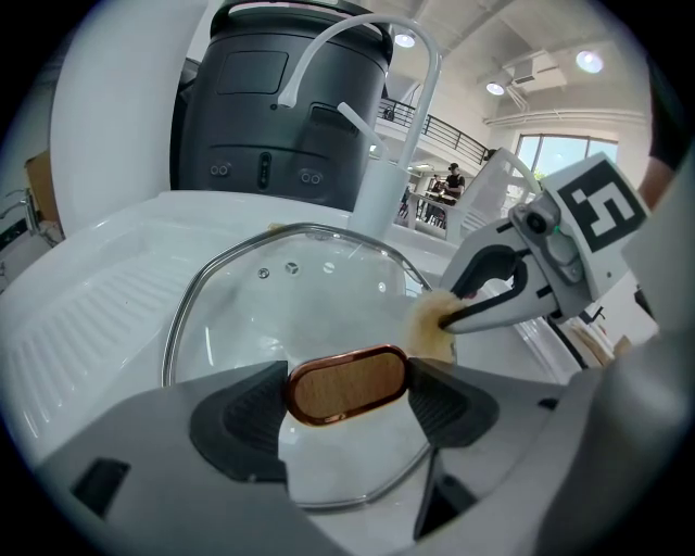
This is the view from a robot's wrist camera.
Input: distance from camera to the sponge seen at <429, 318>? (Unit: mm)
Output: 124 millimetres.
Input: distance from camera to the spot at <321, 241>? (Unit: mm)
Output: 202 millimetres.
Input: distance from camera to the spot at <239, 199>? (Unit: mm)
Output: 239 millimetres.
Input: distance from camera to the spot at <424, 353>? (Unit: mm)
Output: 123 millimetres.
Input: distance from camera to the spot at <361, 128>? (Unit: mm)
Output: 147 millimetres.
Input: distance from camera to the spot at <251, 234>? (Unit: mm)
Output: 218 millimetres.
